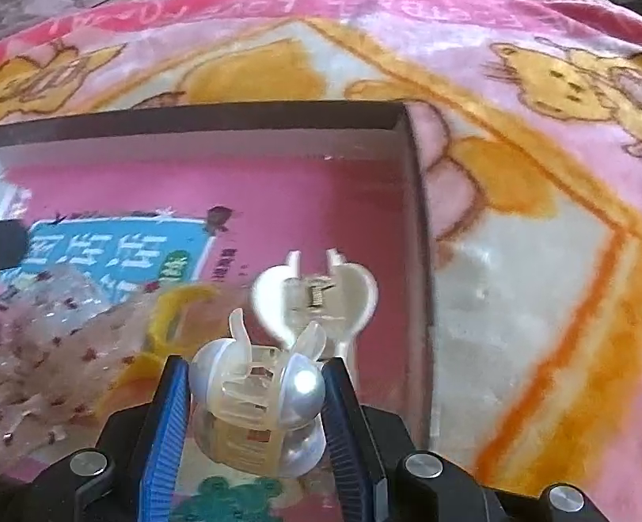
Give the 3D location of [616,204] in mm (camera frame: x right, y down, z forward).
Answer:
(173, -31, 244)

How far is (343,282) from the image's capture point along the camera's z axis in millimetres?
165

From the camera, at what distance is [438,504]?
0.066 metres

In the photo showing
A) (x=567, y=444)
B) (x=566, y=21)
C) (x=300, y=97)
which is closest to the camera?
(x=567, y=444)

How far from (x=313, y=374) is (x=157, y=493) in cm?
5.0

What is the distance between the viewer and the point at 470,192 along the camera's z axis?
25.7cm

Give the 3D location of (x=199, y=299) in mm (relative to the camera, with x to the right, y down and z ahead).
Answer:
(-49, 16, 191)

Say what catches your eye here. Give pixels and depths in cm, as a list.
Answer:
- clip [260, 405]: 11.1 cm
- blanket [616, 223]: 23.4 cm

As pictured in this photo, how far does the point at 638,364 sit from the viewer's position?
172mm

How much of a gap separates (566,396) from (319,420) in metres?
0.109

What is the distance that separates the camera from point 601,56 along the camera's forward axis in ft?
1.321

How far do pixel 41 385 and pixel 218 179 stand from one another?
17.3 cm

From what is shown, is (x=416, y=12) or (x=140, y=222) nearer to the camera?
(x=140, y=222)

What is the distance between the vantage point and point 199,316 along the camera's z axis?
0.607 ft

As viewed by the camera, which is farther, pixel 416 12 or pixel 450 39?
pixel 416 12

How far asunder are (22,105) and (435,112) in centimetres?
38.3

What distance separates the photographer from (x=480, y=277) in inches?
8.38

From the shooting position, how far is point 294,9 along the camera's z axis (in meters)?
0.514
